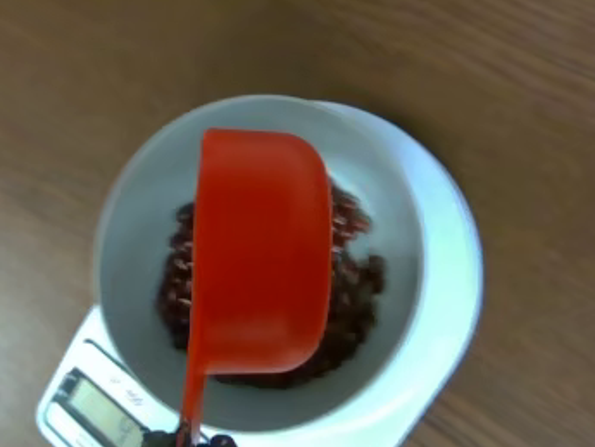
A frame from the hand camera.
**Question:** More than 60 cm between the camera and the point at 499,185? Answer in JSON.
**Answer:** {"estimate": false}

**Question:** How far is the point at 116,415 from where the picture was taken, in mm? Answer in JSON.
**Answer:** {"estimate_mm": 265}

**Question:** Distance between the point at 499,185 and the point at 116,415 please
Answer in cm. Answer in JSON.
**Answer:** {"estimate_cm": 21.1}

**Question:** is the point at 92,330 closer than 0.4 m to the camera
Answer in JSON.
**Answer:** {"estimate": true}

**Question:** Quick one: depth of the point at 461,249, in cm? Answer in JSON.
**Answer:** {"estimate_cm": 23.0}

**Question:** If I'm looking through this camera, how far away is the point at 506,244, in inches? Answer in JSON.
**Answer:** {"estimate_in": 10.4}

